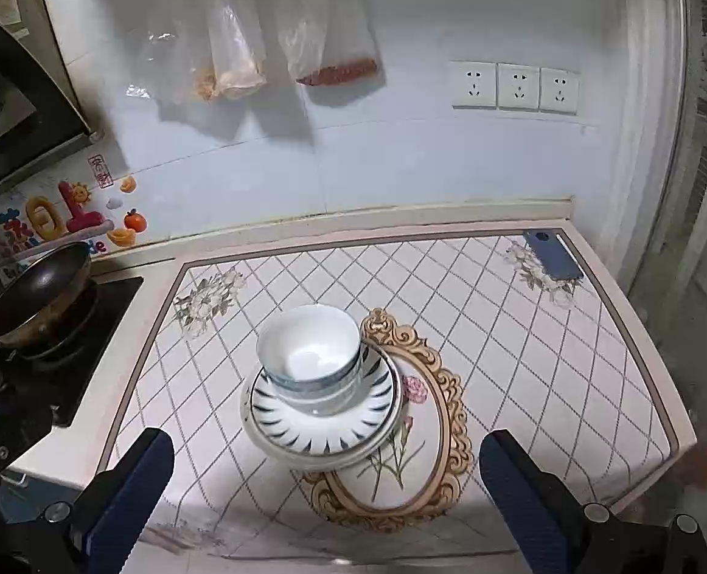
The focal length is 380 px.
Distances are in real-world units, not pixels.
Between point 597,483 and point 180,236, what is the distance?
0.890m

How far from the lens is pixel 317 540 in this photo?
42.3 cm

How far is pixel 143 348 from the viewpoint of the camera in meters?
0.587

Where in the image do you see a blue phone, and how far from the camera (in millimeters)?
(553,255), 643 millimeters

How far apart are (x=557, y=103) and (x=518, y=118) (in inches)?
3.52

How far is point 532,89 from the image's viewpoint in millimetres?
566

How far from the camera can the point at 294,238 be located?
2.546 feet

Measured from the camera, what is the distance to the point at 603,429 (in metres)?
0.379

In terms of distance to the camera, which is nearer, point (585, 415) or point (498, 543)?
point (585, 415)

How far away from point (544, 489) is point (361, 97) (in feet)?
2.123

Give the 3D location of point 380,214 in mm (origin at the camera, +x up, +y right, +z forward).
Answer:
(146, 55, 749)

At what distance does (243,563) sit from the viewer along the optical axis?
0.880 m

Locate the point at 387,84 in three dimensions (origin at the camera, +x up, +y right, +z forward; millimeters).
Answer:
(351, 63, 581)

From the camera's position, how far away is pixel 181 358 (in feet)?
1.834

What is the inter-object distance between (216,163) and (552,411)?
70.3cm

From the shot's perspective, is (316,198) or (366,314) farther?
(316,198)

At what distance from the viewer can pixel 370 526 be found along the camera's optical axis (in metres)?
0.376

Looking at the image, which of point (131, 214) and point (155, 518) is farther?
point (131, 214)
